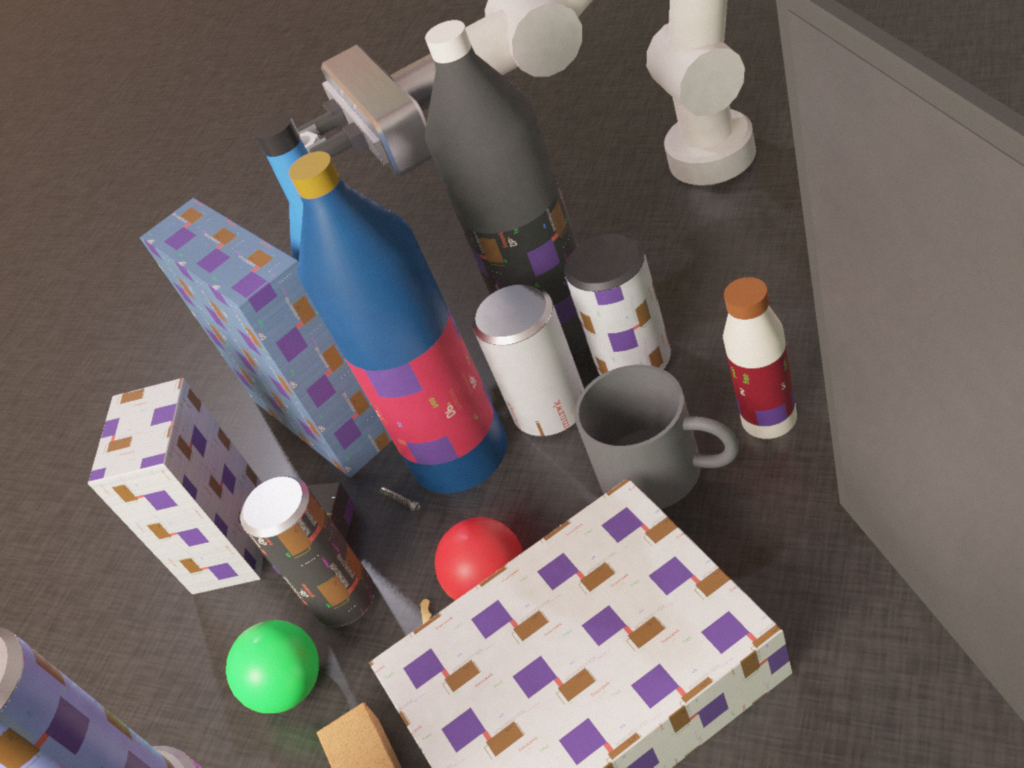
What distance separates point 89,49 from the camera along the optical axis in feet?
5.807

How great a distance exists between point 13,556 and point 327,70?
1.759ft

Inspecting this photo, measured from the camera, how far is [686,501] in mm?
836

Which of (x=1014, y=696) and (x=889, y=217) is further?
(x=1014, y=696)

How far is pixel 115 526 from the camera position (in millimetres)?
1002

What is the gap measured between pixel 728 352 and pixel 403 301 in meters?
0.242

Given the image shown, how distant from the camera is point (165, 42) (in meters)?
1.701

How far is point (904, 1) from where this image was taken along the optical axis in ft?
3.922

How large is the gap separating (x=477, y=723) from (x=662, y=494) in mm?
231

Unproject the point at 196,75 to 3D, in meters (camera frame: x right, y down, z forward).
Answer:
(-0.462, -0.452, 1.589)

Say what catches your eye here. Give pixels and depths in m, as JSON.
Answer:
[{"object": "bottle", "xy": [758, 360], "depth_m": 0.789}, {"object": "bolt", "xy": [402, 499], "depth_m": 0.912}]

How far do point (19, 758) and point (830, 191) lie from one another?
40.6 centimetres

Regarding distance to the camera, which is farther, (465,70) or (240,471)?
(240,471)

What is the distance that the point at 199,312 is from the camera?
0.947 m

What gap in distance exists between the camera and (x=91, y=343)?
121.0cm

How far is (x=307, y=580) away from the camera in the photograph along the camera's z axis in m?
0.800

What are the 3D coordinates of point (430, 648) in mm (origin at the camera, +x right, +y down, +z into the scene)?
(-56, 181, 745)

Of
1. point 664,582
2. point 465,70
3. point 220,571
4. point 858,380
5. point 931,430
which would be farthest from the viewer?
point 220,571
